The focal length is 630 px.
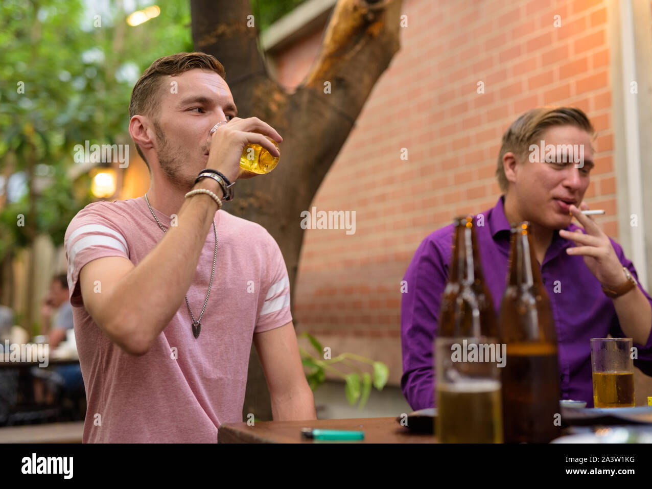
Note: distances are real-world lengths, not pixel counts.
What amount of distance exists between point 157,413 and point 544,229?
135 cm

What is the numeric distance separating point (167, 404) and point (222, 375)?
0.16 metres

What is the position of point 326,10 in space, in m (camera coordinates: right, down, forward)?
(0.01, -1.76, 4.79)

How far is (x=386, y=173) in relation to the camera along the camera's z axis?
442 centimetres

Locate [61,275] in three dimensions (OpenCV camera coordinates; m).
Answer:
(-2.73, 0.32, 6.55)

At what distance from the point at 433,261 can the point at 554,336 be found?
1044 mm

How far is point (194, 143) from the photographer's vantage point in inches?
64.9

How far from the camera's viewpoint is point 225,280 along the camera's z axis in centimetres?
167

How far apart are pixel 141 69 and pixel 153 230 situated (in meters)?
8.75

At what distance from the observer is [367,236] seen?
178 inches

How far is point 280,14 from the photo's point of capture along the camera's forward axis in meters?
6.36

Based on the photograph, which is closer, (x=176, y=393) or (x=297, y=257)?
(x=176, y=393)

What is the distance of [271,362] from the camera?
1.77 metres

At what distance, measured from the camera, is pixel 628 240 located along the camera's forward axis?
8.79 feet

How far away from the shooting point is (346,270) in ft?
15.5

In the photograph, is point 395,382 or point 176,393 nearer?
point 176,393

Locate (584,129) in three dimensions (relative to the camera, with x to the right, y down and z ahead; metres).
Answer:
(0.84, -0.37, 2.05)

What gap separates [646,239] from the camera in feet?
8.59

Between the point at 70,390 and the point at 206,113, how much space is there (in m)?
4.40

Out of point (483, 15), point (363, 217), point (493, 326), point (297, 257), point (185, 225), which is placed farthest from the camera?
point (363, 217)

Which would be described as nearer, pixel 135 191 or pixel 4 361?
pixel 4 361

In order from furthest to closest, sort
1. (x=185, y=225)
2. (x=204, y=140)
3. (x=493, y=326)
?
(x=204, y=140), (x=185, y=225), (x=493, y=326)

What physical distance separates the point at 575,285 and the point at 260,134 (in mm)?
1164
